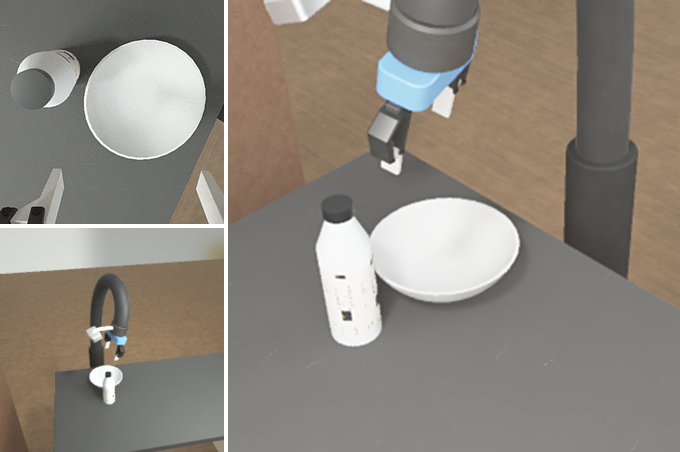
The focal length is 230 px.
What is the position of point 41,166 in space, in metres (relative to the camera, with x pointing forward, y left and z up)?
(0.364, 0.113, -0.086)

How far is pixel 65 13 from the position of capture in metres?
0.30

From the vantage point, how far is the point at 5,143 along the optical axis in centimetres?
34.9

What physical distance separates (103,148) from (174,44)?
0.19 m

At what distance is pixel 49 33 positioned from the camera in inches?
12.19

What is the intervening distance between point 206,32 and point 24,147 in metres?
0.32

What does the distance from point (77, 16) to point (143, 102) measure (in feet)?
0.50

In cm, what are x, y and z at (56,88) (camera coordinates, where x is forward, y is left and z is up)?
(19.2, 4.7, 2.0)

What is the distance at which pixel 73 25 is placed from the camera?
0.31 metres

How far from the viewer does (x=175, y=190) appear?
39.5 cm

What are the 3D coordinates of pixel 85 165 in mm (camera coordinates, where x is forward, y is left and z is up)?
(369, 43, -87)

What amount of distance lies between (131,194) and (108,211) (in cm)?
5.2

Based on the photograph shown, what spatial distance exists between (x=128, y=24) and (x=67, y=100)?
13.9 cm

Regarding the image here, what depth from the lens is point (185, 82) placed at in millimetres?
319

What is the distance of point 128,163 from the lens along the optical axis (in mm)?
374

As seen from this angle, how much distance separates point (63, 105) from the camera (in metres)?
0.34

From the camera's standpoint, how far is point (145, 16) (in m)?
0.31
